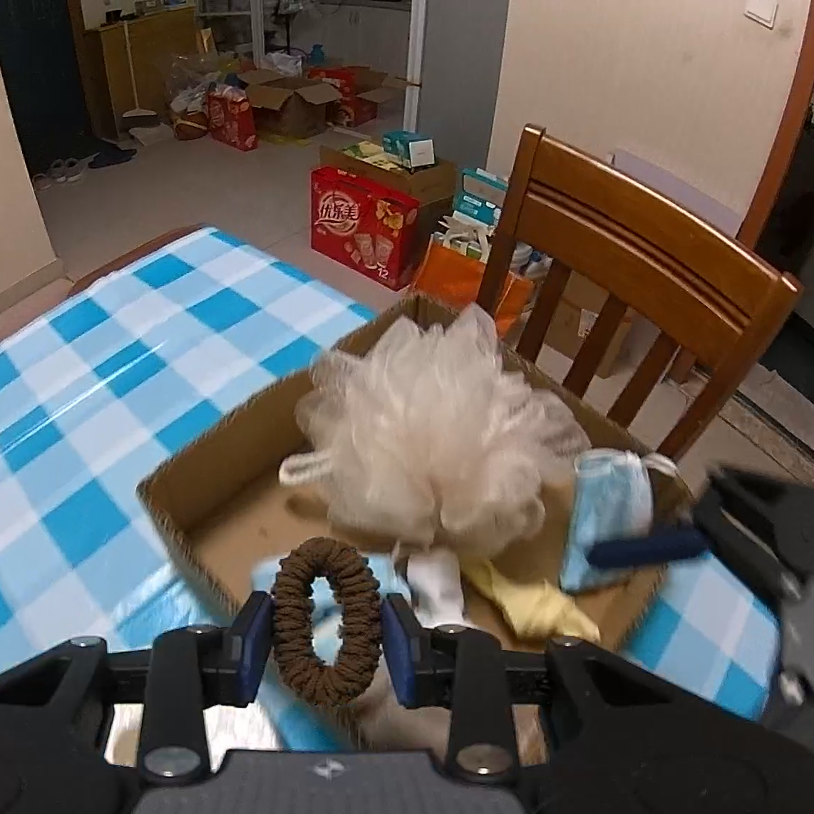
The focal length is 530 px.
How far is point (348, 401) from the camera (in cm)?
28.5
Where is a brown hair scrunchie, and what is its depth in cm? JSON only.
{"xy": [324, 686], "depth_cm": 14.7}
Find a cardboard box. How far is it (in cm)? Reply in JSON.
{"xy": [363, 223], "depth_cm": 164.1}
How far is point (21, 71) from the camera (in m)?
2.23
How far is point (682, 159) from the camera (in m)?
1.06
